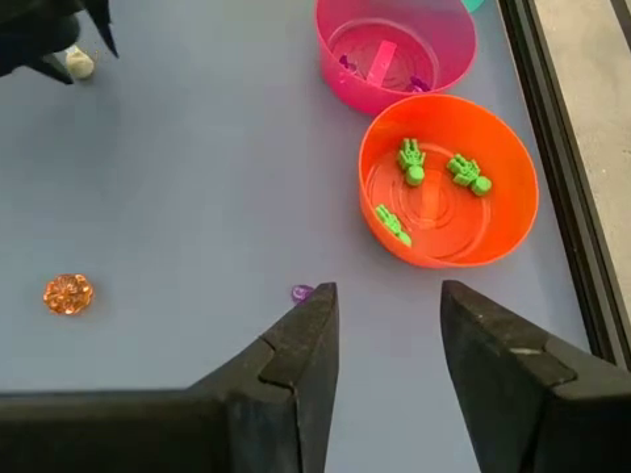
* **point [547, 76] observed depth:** 333 mm
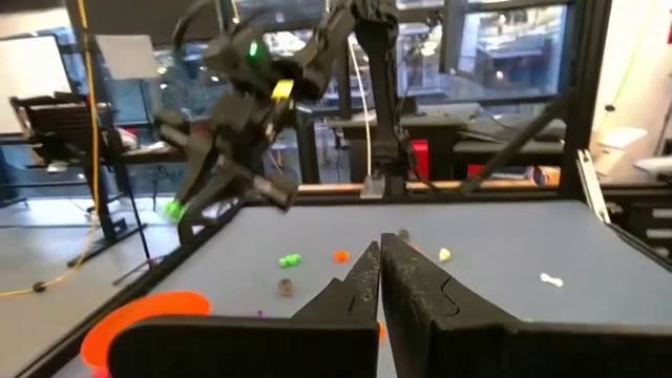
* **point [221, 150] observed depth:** 379 mm
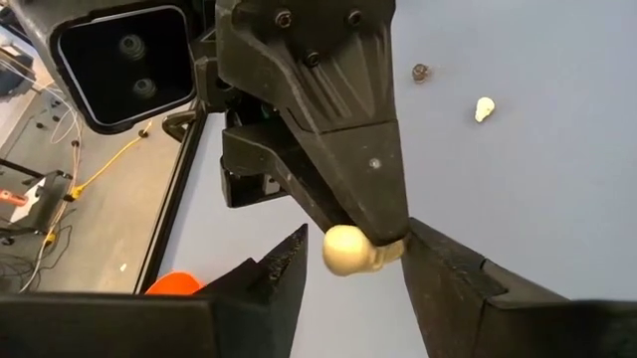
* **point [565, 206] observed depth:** 250 mm
